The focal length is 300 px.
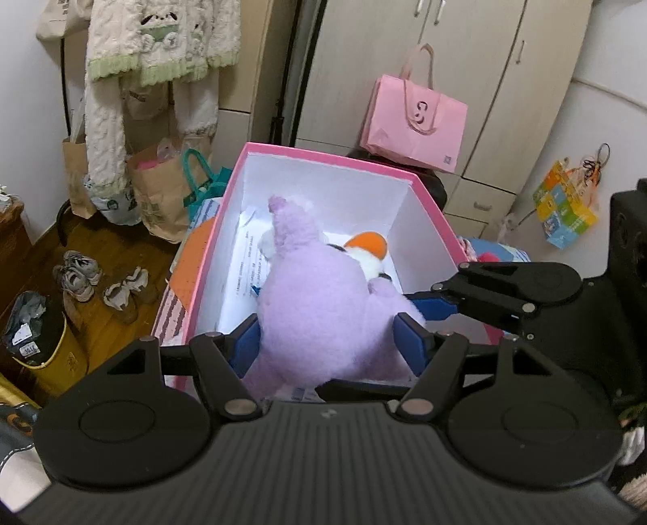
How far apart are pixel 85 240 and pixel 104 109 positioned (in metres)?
0.787

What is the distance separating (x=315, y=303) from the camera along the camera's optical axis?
0.432ft

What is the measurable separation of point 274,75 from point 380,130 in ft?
1.709

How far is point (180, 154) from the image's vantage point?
861mm

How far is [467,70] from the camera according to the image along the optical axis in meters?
0.828

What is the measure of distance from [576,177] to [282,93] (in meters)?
1.175

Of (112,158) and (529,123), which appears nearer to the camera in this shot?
(112,158)

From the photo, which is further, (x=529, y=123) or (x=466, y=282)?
(x=529, y=123)

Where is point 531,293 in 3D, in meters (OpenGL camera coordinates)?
(0.112, -0.024, -0.136)

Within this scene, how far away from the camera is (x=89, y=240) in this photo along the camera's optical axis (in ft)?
3.350

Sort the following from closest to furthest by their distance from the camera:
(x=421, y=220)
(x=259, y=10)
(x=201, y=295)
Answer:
(x=201, y=295) → (x=421, y=220) → (x=259, y=10)

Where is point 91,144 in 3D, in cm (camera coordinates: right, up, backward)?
(-59.4, 26.4, -55.3)

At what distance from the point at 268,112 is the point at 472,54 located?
829mm

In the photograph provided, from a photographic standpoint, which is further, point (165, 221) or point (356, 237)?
point (165, 221)

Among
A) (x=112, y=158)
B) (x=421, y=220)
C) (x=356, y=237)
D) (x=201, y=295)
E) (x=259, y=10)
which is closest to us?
(x=201, y=295)

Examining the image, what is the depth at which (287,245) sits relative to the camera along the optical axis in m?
0.149

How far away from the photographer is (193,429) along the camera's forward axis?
0.048 meters

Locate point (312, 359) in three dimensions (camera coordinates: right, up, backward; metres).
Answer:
(-0.006, -0.047, -0.123)

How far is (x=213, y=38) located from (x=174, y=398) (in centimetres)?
99.5

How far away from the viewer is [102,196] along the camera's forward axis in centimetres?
65.2

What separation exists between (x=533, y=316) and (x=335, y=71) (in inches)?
37.51

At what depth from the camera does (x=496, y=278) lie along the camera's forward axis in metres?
0.160

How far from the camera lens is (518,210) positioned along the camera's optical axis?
46.14 inches
